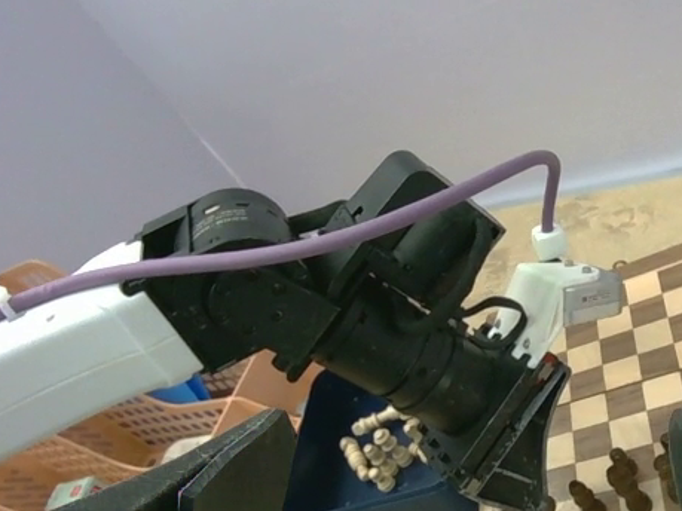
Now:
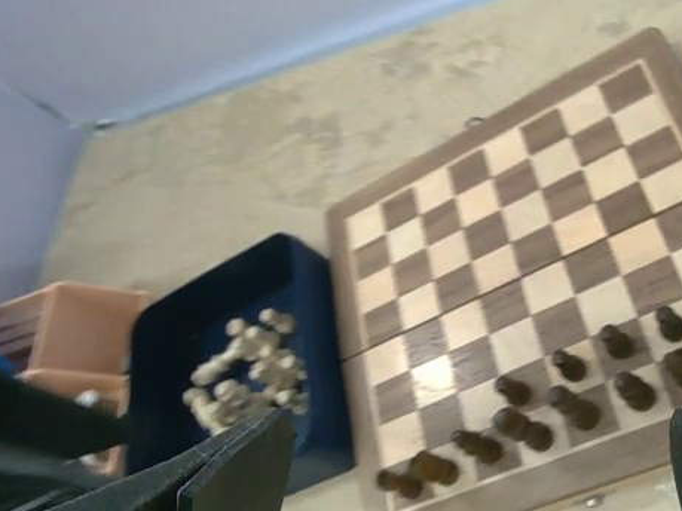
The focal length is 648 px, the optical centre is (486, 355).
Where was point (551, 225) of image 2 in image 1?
[673, 344]
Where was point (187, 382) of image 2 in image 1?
[347, 430]
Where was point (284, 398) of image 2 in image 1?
[424, 452]
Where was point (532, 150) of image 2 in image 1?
[665, 289]
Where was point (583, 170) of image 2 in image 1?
out of view
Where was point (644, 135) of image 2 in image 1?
out of view
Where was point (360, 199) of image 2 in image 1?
hidden
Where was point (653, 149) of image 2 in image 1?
out of view
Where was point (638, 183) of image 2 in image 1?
out of view
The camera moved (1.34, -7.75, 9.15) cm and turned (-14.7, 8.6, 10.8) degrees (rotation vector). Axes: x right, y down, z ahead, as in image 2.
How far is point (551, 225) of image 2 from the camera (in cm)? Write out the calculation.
In image 1: (673, 344)
Lens distortion: small
Corrected for the turn = (673, 344) rotated by (14.7, -8.6, -10.8) degrees = (556, 150)
Parallax in y = 150 - 225 = -75 px
Pixels from centre = 150 - 355 = -205 px
Depth = (focal length * move down - pixels from centre * move ahead) / parallax = (648 * (-7.75) - (-205) * 9.15) / (-75) = (-5022 - (-1875.75)) / (-75) = -3146.25 / (-75) = 42.0 cm
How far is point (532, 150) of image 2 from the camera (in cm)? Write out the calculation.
In image 1: (665, 289)
Lens distortion: small
Corrected for the turn = (665, 289) rotated by (14.7, -8.6, -10.8) degrees = (540, 92)
Parallax in y = 92 - 150 = -58 px
Pixels from centre = 92 - 355 = -263 px
Depth = (focal length * move down - pixels from centre * move ahead) / parallax = (648 * (-7.75) - (-263) * 9.15) / (-58) = (-5022 - (-2406.45)) / (-58) = -2615.55 / (-58) = 45.1 cm
